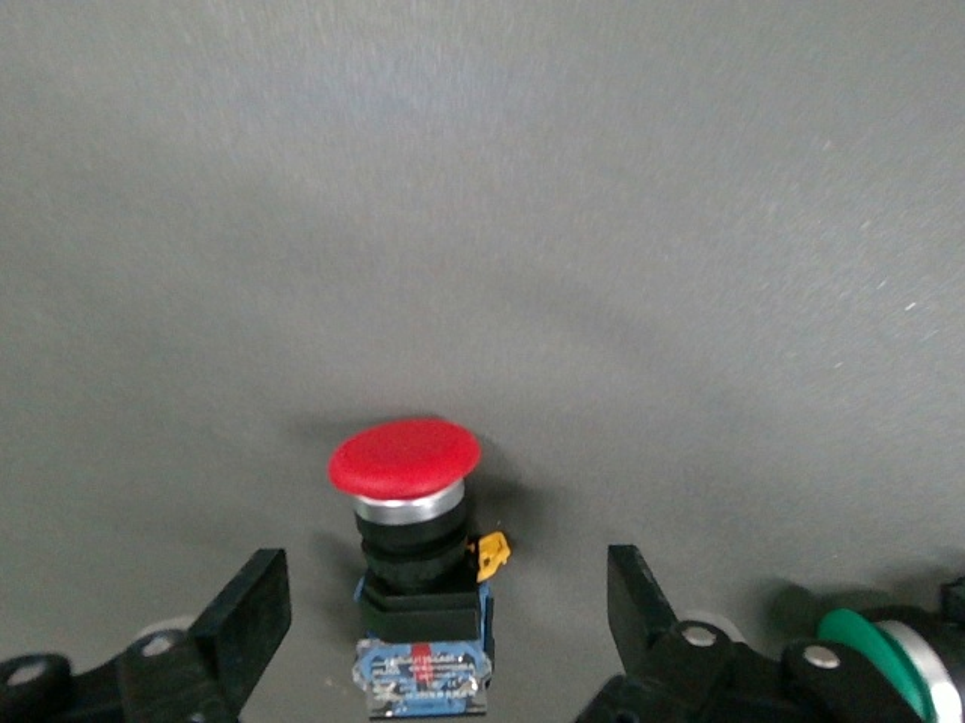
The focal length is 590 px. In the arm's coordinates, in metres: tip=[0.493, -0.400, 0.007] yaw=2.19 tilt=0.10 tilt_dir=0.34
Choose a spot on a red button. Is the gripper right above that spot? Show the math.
Red button: at (409, 558)
Going straight down, the gripper lands at: (450, 588)
Error right in the image ≈ -0.007 m
Error up in the image ≈ 0.021 m
Image right, in the arm's axes = (cos(yaw), sin(yaw)) = (cos(2.19), sin(2.19)) = (-0.580, 0.814)
Image up, in the arm's axes = (-sin(yaw), cos(yaw)) = (-0.814, -0.580)
Move = error right * image right + error up * image up = -0.007 * (-0.580, 0.814) + 0.021 * (-0.814, -0.580) = (-0.013, -0.018) m
Target = tip + move = (0.493, -0.400) + (-0.013, -0.018) = (0.480, -0.418) m
Length of the move = sqrt((-0.013)^2 + (-0.018)^2) = 0.022 m
Lined up (within 0.02 m)? 0.022 >= 0.02, so no
